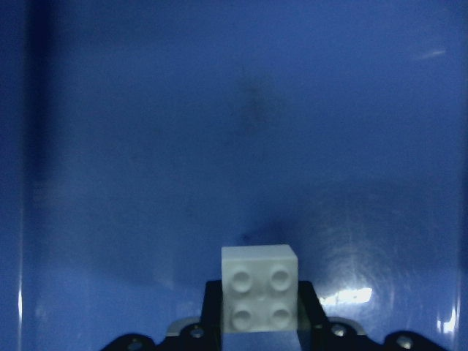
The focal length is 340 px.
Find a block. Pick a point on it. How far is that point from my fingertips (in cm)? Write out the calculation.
Where the fingertips would meet: pixel (262, 298), depth ≈ 16.0 cm
Block: pixel (259, 273), depth ≈ 13.9 cm
Ahead = object depth - fingertip depth = 13.9 - 16.0 = -2.1 cm
Right of the fingertips ≈ -0.3 cm
Down from the fingertips ≈ -1.8 cm
Total distance = √(ahead² + right² + down²) = √((-2.1)² + (-0.3)² + (-1.8)²) = 2.8 cm
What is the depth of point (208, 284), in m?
0.154
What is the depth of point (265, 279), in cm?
13.9
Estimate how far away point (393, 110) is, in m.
0.165
